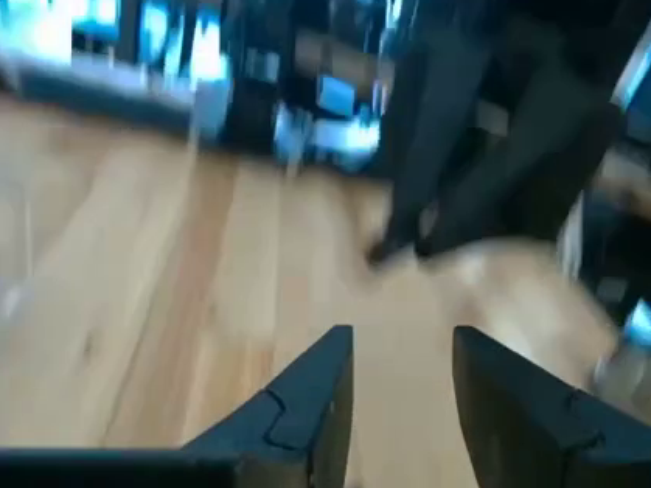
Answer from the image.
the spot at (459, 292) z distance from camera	436 mm.
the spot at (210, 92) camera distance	567 mm.
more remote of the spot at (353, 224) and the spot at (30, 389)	The spot at (353, 224).
